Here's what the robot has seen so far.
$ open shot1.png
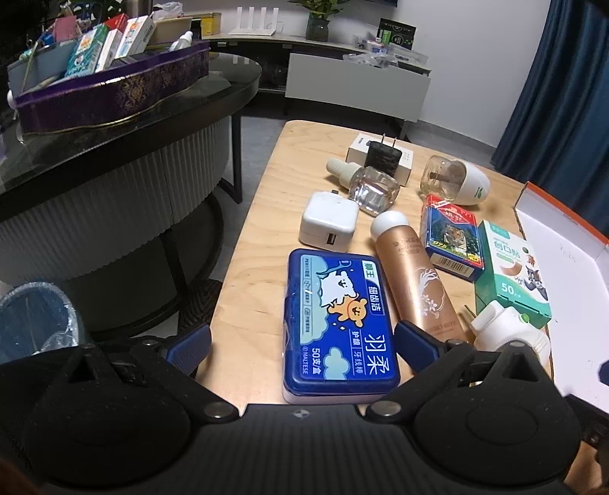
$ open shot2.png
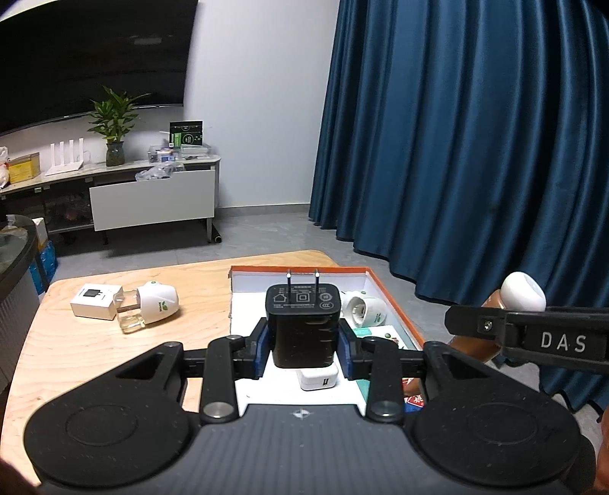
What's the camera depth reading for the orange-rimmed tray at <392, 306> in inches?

15.3 inches

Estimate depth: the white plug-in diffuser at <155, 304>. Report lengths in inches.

13.2 inches

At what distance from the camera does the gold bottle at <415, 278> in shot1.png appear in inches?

7.1 inches

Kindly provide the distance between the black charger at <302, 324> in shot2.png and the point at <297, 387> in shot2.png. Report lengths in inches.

7.9 inches

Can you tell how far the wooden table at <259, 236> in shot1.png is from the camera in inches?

8.8 inches

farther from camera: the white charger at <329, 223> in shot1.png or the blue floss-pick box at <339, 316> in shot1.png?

The white charger

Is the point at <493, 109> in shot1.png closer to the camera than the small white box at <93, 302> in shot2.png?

Nope

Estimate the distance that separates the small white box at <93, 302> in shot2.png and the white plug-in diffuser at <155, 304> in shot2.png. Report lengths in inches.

4.2 inches

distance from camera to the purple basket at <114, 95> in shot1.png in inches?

7.8 inches

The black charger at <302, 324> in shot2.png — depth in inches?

4.9 inches

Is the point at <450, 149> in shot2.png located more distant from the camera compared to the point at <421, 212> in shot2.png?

Nope

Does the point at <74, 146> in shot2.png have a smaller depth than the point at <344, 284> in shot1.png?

Nope

